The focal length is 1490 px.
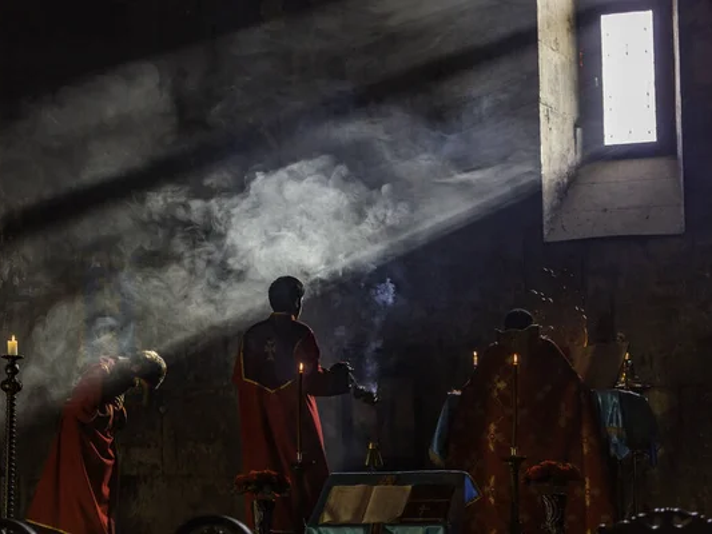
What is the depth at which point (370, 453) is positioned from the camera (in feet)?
26.0

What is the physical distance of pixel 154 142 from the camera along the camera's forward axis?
38.9 ft

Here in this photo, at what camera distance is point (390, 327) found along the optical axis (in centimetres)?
1102

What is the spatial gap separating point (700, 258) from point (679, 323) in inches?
18.8

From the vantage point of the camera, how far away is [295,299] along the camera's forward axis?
885 centimetres

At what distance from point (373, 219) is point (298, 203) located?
2.01 ft

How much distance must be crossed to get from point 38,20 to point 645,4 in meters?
4.83

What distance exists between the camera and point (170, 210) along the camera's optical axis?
11687mm

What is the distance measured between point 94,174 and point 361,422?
3.03m

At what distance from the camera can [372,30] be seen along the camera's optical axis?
11393mm

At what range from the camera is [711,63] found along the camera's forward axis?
10372mm

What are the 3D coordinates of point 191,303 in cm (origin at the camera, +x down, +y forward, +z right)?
(29, 1158, -128)

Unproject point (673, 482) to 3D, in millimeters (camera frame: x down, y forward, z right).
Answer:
(1481, 10228, 2182)

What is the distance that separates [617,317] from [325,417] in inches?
89.5

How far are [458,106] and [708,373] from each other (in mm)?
2705

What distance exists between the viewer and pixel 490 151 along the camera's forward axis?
36.1 feet

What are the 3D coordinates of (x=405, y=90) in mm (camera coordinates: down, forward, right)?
(-1341, 11271, 374)

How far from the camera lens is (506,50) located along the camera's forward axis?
11.1 m
